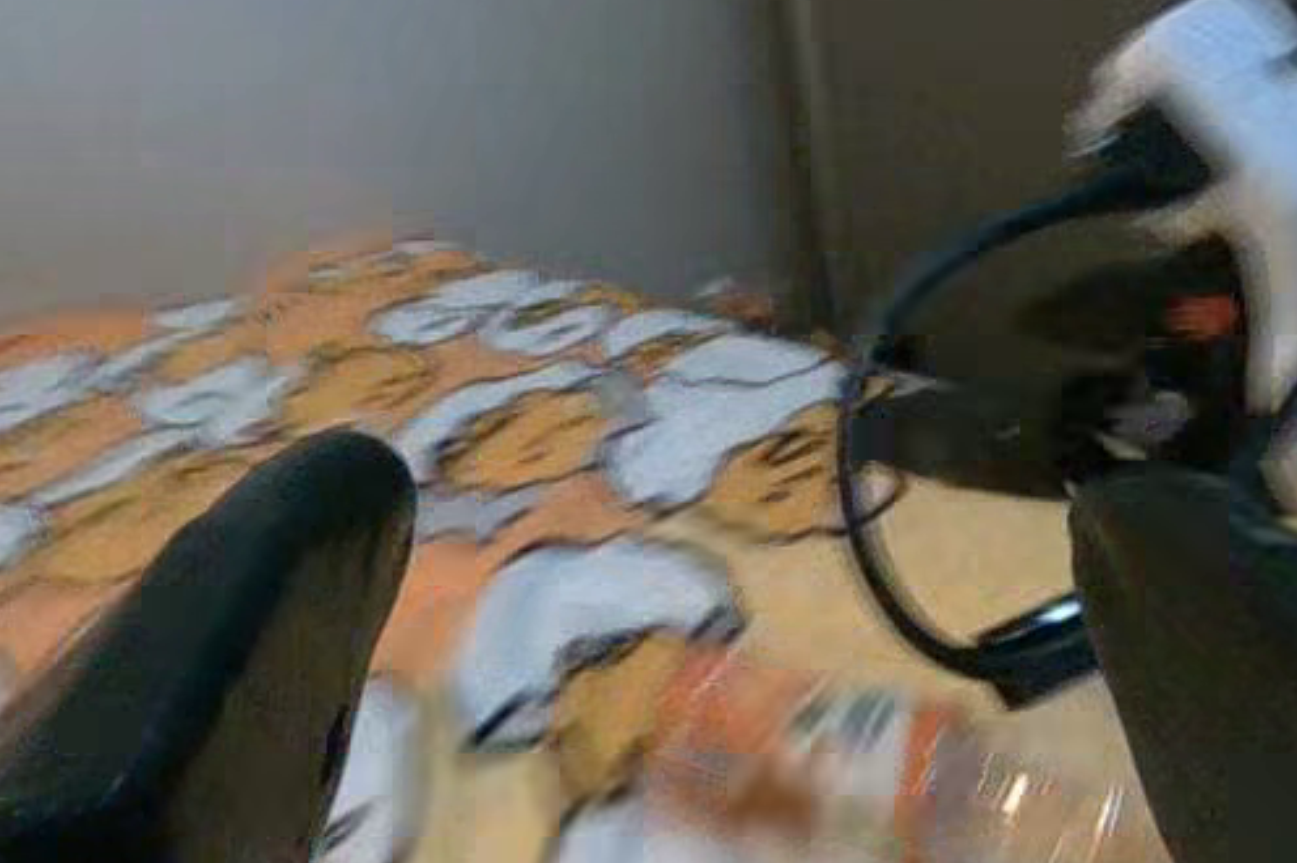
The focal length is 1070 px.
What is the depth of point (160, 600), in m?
0.07
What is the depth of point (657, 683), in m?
0.36
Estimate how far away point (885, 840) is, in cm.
28.4
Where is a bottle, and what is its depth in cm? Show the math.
Pixel: (743, 744)
Edges: (860, 849), (900, 697)
Size in pixels = sqrt((900 - 860)^2 + (849 - 697)^2) = 157 px
Real size ≈ 4.3 cm
Depth = focal length * real size / size in pixels = 1070 * 4.3 / 157 = 29.3 cm
